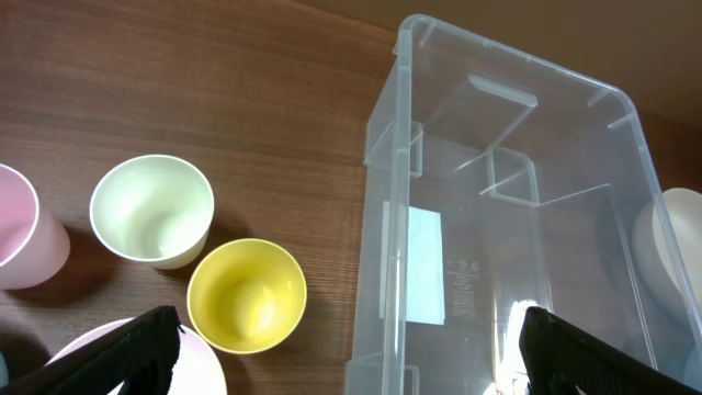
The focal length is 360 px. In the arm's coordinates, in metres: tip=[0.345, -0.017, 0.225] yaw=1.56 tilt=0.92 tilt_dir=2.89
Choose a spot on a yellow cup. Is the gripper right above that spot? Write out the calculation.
Yellow cup: pixel (247, 290)
Where the gripper would land: (279, 344)
Gap right in the picture: about -0.022 m
Gap up in the picture: about 0.046 m
Picture right, in the arm's axes = (cos(yaw), sin(yaw)) = (cos(1.56), sin(1.56)) = (0.011, 1.000)
Picture up, in the arm's axes = (-sin(yaw), cos(yaw)) = (-1.000, 0.011)
Move = gap right * picture right + gap up * picture up = -0.022 * (0.011, 1.000) + 0.046 * (-1.000, 0.011) = (-0.046, -0.021) m
New position = tip + move = (0.345, -0.017) + (-0.046, -0.021) = (0.299, -0.038) m
Distance to move = sqrt((-0.046)^2 + (-0.021)^2) = 0.051 m
Lined up (within 0.02 m)? 0.051 >= 0.02, so no
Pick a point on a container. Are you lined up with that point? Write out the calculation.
Container: pixel (512, 187)
Where the gripper would land: (279, 344)
Gap right in the picture: about 0.289 m
Gap up in the picture: about 0.195 m
Picture right, in the arm's axes = (cos(yaw), sin(yaw)) = (cos(1.56), sin(1.56)) = (0.011, 1.000)
Picture up, in the arm's axes = (-sin(yaw), cos(yaw)) = (-1.000, 0.011)
Move = gap right * picture right + gap up * picture up = 0.289 * (0.011, 1.000) + 0.195 * (-1.000, 0.011) = (-0.192, 0.291) m
New position = tip + move = (0.345, -0.017) + (-0.192, 0.291) = (0.153, 0.274) m
Distance to move = sqrt((-0.192)^2 + 0.291^2) = 0.349 m
Lined up (within 0.02 m)? 0.349 >= 0.02, so no
